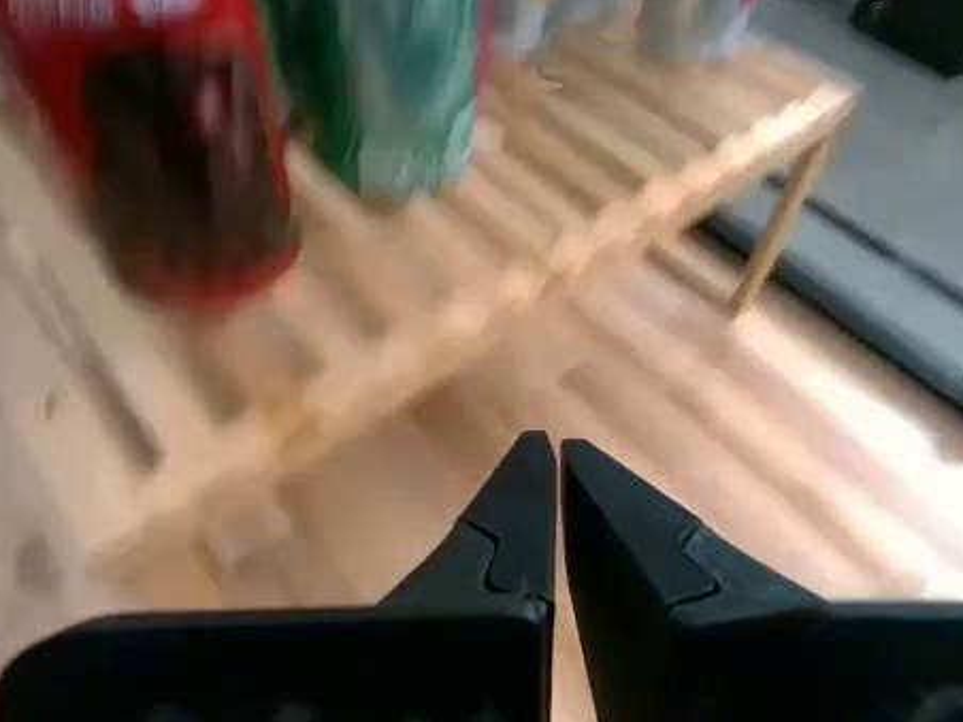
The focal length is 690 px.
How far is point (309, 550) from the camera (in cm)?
36.1
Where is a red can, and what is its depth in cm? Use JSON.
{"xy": [126, 41], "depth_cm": 15.5}
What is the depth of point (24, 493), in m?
0.368
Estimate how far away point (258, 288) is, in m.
0.227
